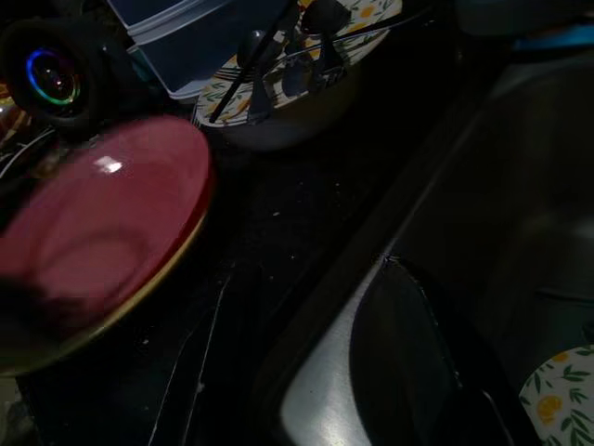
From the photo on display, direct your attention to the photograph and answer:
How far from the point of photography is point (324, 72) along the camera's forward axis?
22.9cm

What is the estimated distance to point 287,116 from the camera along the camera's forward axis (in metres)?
0.262

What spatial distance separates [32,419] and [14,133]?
660 mm

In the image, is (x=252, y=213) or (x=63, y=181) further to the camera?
(x=63, y=181)

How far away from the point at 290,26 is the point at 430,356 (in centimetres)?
33.8

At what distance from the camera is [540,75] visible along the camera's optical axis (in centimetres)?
30.5

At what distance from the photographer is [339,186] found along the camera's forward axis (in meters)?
0.252

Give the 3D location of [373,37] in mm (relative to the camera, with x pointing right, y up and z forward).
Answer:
(54, 119, 253)

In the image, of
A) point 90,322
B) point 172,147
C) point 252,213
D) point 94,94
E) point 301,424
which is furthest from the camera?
point 94,94

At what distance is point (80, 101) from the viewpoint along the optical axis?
1.617 feet

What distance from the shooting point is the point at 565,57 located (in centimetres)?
30.0

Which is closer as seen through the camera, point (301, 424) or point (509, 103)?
point (301, 424)

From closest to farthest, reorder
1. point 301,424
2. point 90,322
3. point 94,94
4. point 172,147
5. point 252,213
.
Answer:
point 301,424 < point 90,322 < point 252,213 < point 172,147 < point 94,94

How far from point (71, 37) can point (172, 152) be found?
28.0cm

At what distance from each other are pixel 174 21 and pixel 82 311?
1.205 ft

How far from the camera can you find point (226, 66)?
374 mm

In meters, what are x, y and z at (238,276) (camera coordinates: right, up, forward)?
(-0.014, -0.016, 0.092)

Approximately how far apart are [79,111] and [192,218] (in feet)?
1.192

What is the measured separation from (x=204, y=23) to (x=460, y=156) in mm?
355

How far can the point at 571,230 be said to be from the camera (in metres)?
0.364

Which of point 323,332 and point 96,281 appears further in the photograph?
point 96,281

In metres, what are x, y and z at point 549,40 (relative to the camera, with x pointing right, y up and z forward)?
(0.211, 0.142, 0.308)

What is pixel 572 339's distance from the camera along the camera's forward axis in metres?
0.319
